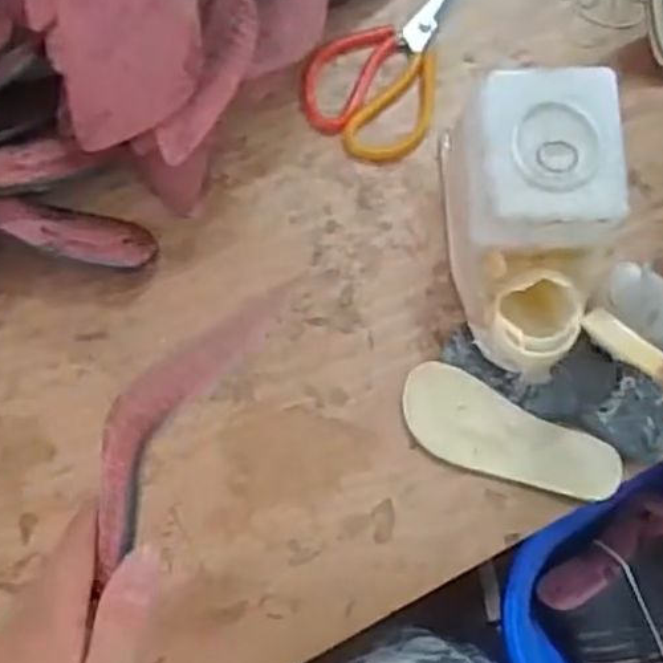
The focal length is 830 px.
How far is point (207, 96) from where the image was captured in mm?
571

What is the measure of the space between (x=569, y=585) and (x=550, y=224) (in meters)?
0.419

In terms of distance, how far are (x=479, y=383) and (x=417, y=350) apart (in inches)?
2.22

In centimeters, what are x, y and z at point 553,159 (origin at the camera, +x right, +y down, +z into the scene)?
(15.4, -11.9, 57.4)

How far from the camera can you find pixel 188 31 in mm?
536

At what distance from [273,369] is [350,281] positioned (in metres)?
0.095

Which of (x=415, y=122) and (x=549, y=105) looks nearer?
(x=549, y=105)

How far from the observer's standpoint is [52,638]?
1.089ft

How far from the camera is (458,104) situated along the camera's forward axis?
70.2cm

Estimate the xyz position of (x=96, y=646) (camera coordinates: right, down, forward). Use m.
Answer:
(-0.094, 0.126, 0.333)

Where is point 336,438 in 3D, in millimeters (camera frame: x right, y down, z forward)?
(4, 84, 652)

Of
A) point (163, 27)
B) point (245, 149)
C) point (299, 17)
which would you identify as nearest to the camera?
point (163, 27)

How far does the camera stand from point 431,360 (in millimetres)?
656

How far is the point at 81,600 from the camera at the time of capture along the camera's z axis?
353 mm

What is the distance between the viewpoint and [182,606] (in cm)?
62.1

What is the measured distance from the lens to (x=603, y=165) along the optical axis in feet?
1.889

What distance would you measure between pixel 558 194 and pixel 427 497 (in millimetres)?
252

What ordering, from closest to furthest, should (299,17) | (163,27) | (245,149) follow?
(163,27) → (299,17) → (245,149)

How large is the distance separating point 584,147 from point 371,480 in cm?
29.3

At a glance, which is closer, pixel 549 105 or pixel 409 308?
pixel 549 105

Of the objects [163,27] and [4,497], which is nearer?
[163,27]

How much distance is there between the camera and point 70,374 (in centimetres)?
64.9

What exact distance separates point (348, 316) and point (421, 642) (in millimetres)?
282
